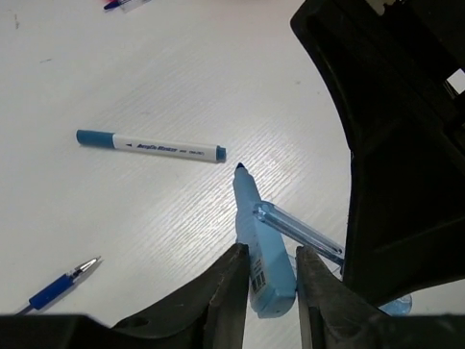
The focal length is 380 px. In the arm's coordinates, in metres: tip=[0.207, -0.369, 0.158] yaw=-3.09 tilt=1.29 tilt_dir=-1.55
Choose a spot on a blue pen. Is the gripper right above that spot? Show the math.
Blue pen: at (272, 278)
Going straight down, the gripper lands at: (272, 252)
Offset right in the image ≈ 0.000 m
Offset up in the image ≈ -0.013 m
Image right, in the arm's axes = (cos(yaw), sin(yaw)) = (cos(-3.09), sin(-3.09)) = (-0.999, -0.052)
Image up, in the arm's axes = (-sin(yaw), cos(yaw)) = (0.052, -0.999)
Move = offset right × image right + offset up × image up = 0.000 × (-0.999, -0.052) + (-0.013) × (0.052, -0.999) = (-0.001, 0.013) m
New position = tip + move = (0.207, -0.369) + (-0.001, 0.013) = (0.206, -0.356) m
Length of the move = √((-0.001)² + 0.013²) = 0.013 m
Lined up (within 0.02 m)? 0.013 < 0.02, so yes
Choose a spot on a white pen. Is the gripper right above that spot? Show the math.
White pen: at (198, 152)
Going straight down, the gripper lands at: (272, 252)
Offset right in the image ≈ -0.055 m
Offset up in the image ≈ 0.123 m
Image right, in the arm's axes = (cos(yaw), sin(yaw)) = (cos(-3.09), sin(-3.09)) = (-0.999, -0.052)
Image up, in the arm's axes = (-sin(yaw), cos(yaw)) = (0.052, -0.999)
Move = offset right × image right + offset up × image up = -0.055 × (-0.999, -0.052) + 0.123 × (0.052, -0.999) = (0.061, -0.120) m
New position = tip + move = (0.207, -0.369) + (0.061, -0.120) = (0.268, -0.489) m
Length of the move = √(0.061² + (-0.120)²) = 0.135 m
Lined up (within 0.02 m)? 0.135 ≥ 0.02, so no
